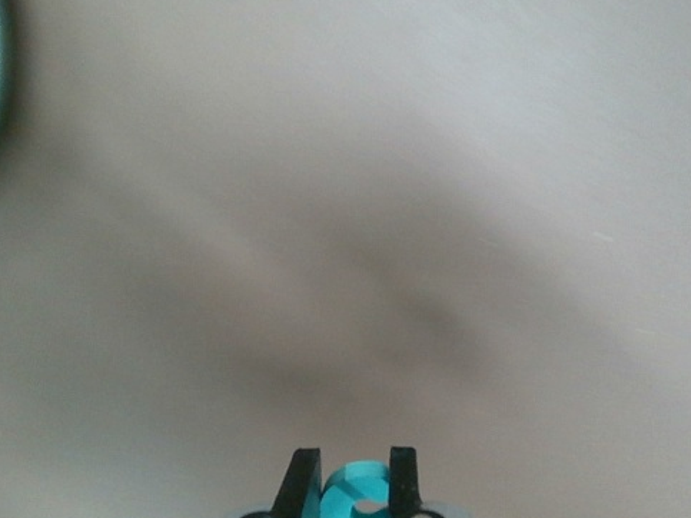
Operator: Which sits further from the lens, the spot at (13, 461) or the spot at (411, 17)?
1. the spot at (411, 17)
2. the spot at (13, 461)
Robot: 2
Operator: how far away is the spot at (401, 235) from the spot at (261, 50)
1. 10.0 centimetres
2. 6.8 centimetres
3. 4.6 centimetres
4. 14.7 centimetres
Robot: 1
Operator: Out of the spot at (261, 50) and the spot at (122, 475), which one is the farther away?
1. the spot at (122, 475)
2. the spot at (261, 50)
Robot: 1
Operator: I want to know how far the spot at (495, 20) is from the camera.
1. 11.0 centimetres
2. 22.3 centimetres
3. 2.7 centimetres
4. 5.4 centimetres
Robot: 2
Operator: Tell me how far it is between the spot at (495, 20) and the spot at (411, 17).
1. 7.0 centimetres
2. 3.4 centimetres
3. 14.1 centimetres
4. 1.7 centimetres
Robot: 2
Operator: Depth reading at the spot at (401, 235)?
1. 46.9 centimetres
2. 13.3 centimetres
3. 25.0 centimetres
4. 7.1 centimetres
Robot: 3
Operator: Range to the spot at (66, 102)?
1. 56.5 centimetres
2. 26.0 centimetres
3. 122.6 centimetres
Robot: 2
